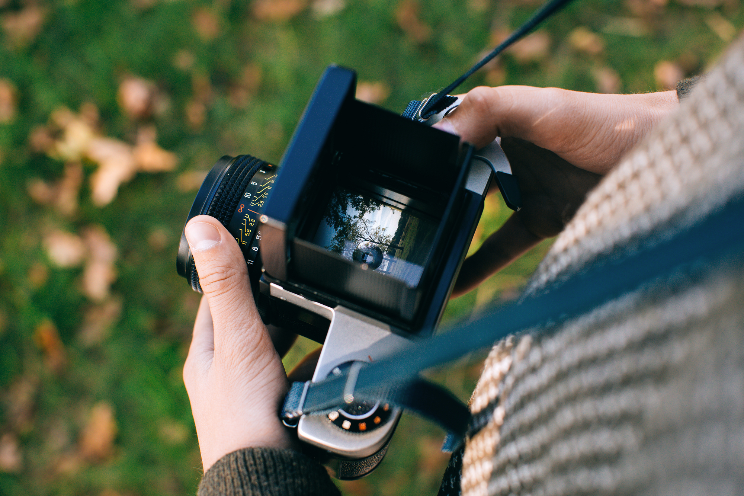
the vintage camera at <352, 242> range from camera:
21 cm.
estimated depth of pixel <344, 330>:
20 cm.
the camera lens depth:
24 cm.
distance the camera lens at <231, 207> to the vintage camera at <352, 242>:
6 cm.
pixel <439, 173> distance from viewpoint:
21 cm.
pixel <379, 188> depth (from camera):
22 cm.
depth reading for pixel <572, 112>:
25 cm.
